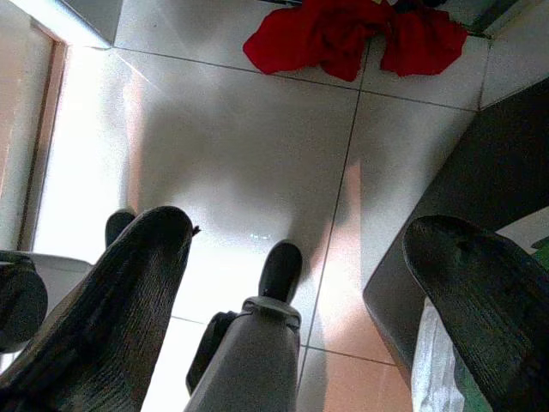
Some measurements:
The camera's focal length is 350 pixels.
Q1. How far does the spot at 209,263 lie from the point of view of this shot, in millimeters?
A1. 655 mm

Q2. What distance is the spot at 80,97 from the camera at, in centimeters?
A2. 66.3 cm

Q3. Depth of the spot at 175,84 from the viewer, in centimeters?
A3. 64.8 cm

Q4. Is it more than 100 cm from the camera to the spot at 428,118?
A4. No

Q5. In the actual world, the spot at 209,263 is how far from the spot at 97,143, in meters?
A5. 0.314 m

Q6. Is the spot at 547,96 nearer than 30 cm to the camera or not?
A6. No

